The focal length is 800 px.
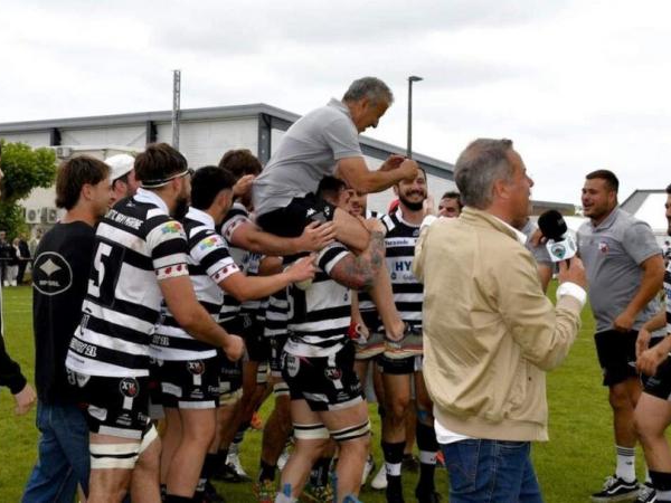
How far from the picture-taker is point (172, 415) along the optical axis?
5145 mm

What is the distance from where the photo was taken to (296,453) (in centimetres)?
538

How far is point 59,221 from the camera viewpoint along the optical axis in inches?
188

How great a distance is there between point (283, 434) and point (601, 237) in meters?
3.30

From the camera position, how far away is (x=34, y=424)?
355 inches

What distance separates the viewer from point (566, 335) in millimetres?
3346

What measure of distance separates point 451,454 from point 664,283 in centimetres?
306

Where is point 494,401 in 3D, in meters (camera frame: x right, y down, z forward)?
(0.67, 0.63, 3.36)

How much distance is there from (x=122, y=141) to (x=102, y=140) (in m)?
1.77

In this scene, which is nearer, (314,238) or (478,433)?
(478,433)

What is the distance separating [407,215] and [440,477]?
2.41 meters

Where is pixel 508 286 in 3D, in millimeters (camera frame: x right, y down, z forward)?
(706, 144, 3272)

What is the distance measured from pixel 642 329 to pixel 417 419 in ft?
6.44

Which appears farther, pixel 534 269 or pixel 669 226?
pixel 669 226

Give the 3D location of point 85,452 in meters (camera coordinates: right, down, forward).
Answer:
(-1.37, 1.10, 4.39)

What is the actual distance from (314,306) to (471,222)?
1949 mm

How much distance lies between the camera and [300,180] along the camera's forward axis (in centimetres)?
530

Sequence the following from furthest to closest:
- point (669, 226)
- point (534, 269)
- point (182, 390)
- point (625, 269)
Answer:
point (625, 269)
point (669, 226)
point (182, 390)
point (534, 269)

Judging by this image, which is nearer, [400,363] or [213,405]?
[213,405]

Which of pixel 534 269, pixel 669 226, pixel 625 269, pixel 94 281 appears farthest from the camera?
pixel 625 269

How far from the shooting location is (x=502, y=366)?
11.1ft

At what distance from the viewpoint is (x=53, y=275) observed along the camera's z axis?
14.6 feet

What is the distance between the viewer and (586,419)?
32.0ft
